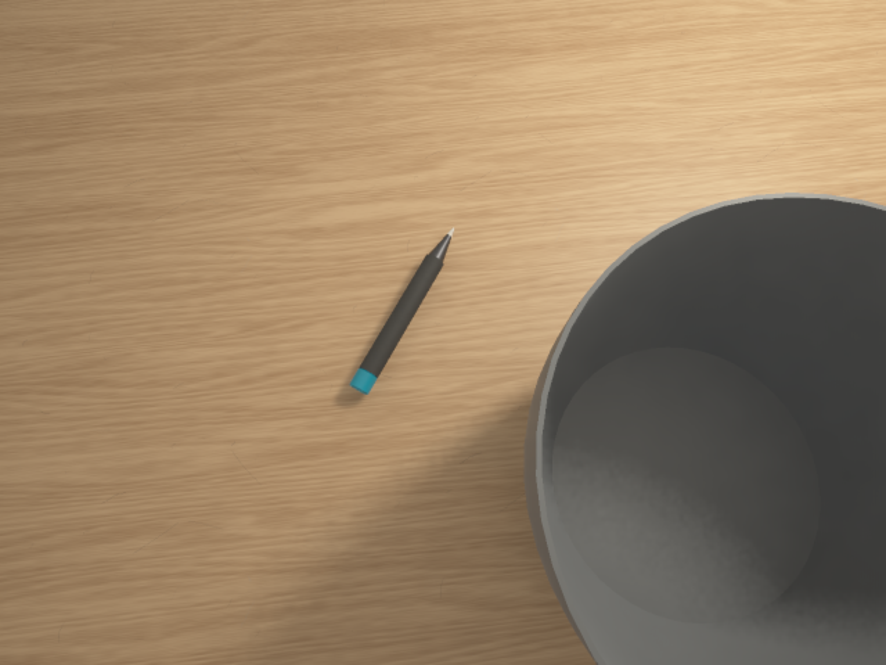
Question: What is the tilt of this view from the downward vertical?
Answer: 16 degrees

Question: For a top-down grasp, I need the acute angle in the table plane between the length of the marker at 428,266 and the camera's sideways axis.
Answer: 62 degrees

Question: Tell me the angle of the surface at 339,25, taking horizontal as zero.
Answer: 0 degrees

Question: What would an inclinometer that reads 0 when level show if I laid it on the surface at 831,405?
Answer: 68 degrees

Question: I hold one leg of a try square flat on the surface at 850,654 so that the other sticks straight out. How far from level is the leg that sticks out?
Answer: 17 degrees

